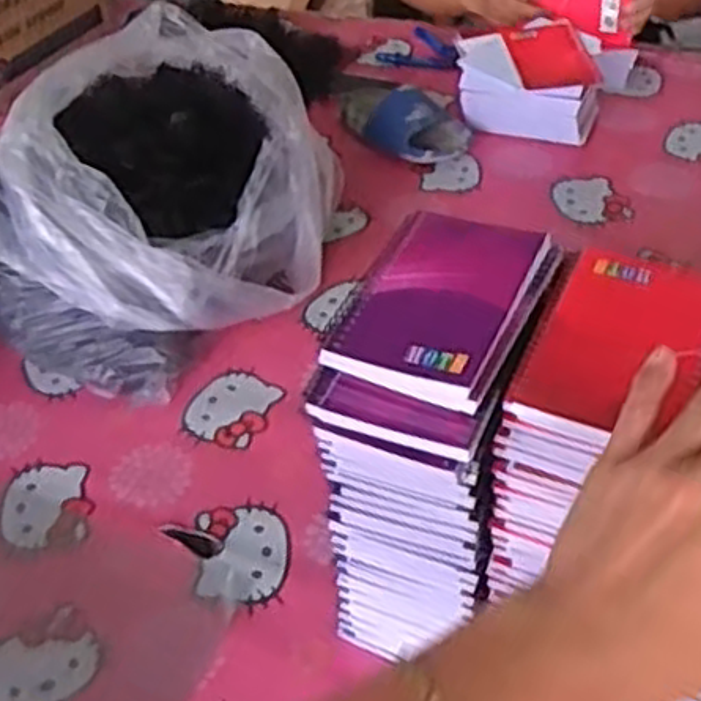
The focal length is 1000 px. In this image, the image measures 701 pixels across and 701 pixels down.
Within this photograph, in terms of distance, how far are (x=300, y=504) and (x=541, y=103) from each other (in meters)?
0.56

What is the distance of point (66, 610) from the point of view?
73.7 centimetres

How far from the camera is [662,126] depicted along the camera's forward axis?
45.09 inches

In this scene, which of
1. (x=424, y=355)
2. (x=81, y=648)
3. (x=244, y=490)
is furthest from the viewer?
(x=244, y=490)

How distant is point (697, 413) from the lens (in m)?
0.43

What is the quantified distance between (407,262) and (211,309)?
1.109ft

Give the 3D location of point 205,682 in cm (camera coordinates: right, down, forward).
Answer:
(-9.6, 21.3, 69.1)

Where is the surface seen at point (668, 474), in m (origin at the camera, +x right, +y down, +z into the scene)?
(0.123, 0.046, 0.409)

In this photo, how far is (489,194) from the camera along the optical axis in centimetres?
107.9

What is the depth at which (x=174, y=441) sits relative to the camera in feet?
2.77

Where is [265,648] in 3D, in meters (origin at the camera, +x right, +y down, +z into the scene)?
(-0.058, 0.196, 0.708)

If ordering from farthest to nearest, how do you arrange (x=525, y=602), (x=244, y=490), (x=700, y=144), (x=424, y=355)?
(x=700, y=144)
(x=244, y=490)
(x=424, y=355)
(x=525, y=602)

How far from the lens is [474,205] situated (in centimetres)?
106.6

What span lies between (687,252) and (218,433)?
0.48 metres

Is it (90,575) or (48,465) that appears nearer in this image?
(90,575)

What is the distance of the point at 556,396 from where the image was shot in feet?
1.69

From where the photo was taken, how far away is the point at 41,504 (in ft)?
2.66

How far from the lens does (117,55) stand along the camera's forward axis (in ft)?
3.14

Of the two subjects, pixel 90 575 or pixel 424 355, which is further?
pixel 90 575

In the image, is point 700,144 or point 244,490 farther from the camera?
point 700,144

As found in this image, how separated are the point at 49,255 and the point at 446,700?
1.881 ft

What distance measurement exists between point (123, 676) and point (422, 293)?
353 mm

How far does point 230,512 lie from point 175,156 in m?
0.31
